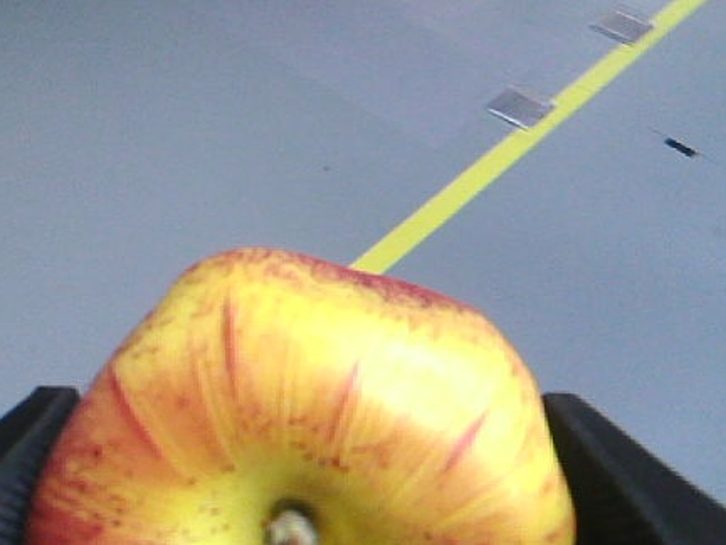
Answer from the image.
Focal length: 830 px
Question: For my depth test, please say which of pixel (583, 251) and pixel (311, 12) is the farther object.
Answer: Measured from the camera, the farther of pixel (583, 251) and pixel (311, 12) is pixel (311, 12).

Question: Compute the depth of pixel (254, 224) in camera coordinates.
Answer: Looking through the camera, pixel (254, 224) is about 5.3 feet away.

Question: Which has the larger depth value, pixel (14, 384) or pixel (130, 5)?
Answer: Seen from the camera, of pixel (14, 384) and pixel (130, 5) the further one is pixel (130, 5).

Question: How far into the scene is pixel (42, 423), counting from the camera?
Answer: The estimated depth of pixel (42, 423) from the camera is 0.3 feet.

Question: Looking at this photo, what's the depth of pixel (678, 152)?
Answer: The picture puts pixel (678, 152) at a depth of 5.9 feet.

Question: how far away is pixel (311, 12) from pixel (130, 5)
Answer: Pixel (130, 5) and pixel (311, 12) are 1.5 feet apart.

